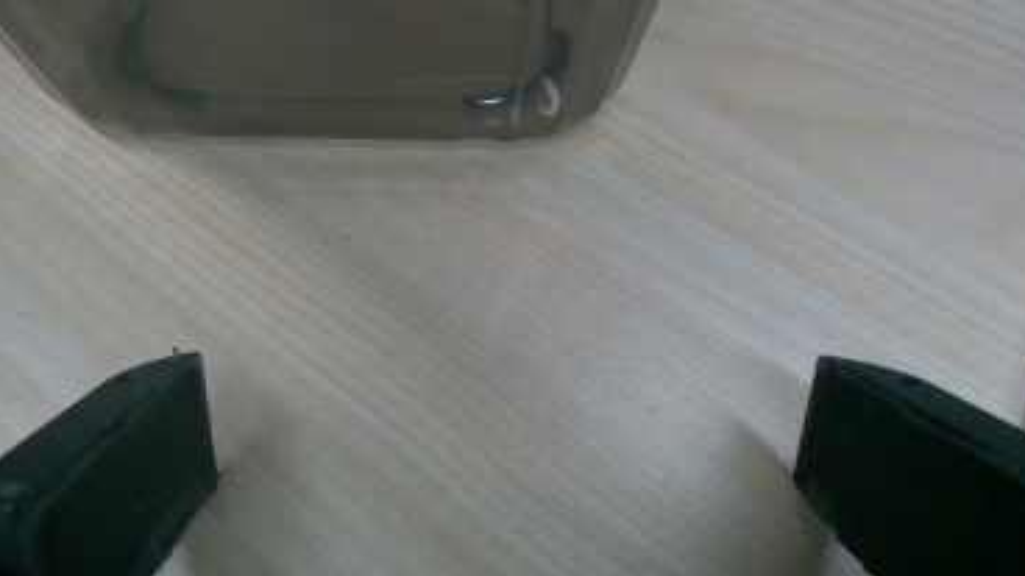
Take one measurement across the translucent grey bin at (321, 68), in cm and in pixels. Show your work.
True size ≈ 13.8 cm
Edge pixels: (32, 69), (625, 69)
Size in pixels = 625 - 32 = 593 px
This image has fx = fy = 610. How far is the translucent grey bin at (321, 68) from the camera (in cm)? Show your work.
Distance from the camera = focal length · true size / size in pixels = 610 · 13.8 / 593 = 14.2 cm
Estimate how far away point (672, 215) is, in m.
0.122
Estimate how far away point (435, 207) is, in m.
0.123
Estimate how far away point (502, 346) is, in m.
0.109
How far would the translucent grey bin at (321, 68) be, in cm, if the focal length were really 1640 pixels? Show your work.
Distance from the camera = focal length · true size / size in pixels = 1640 · 13.8 / 593 = 38.2 cm
